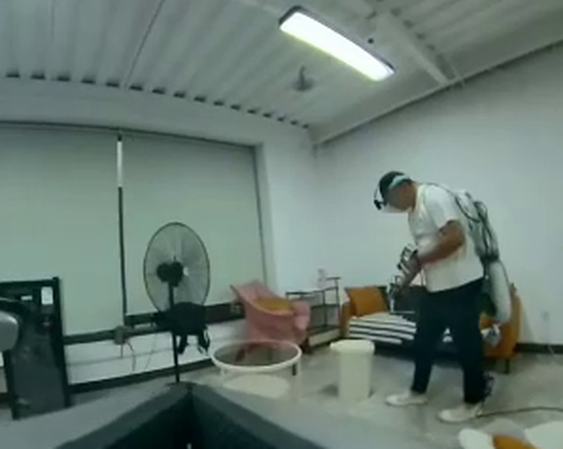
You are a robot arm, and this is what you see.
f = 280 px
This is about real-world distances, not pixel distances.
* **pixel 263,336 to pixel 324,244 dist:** 6.0ft
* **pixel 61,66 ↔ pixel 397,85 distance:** 11.8ft
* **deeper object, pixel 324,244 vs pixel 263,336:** Pixel 324,244
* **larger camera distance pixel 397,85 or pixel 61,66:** Pixel 397,85
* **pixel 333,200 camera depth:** 13.8ft
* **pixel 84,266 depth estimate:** 7.3ft
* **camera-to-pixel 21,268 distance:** 6.0ft
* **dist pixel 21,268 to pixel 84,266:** 2.0ft
